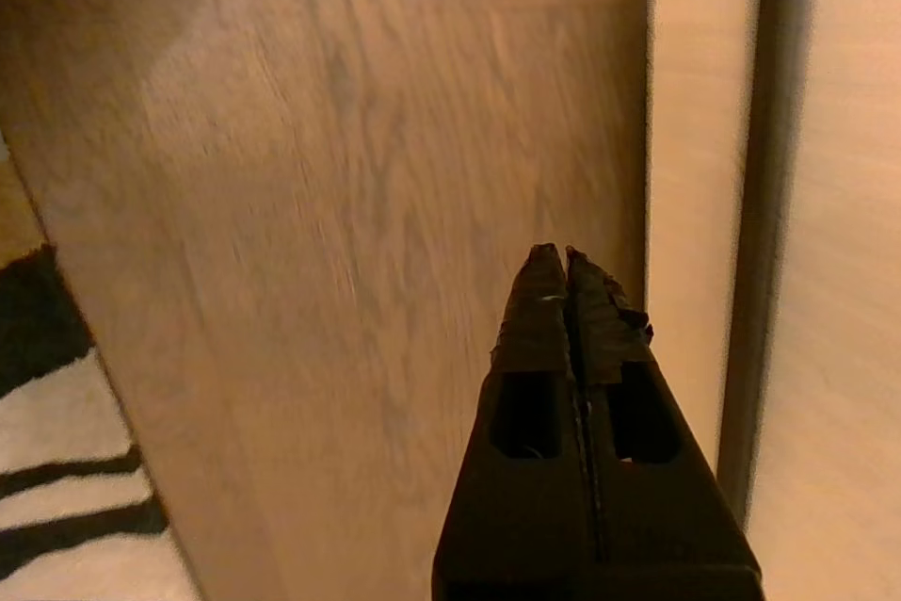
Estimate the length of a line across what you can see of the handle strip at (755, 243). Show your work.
Real span ~ 2.4 cm
Edges: (737, 242), (782, 246)
Span in pixels = sqrt((782 - 737)**2 + (246 - 242)**2) = 45 px
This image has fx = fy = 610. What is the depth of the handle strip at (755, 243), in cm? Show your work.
Depth = focal length * real span / span in pixels = 610 * 2.4 / 45 = 32.5 cm
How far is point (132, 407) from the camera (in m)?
0.526
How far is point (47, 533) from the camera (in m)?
0.548
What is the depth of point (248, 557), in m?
0.614
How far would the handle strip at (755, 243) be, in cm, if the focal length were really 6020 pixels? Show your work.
Depth = focal length * real span / span in pixels = 6020 * 2.4 / 45 = 321.1 cm
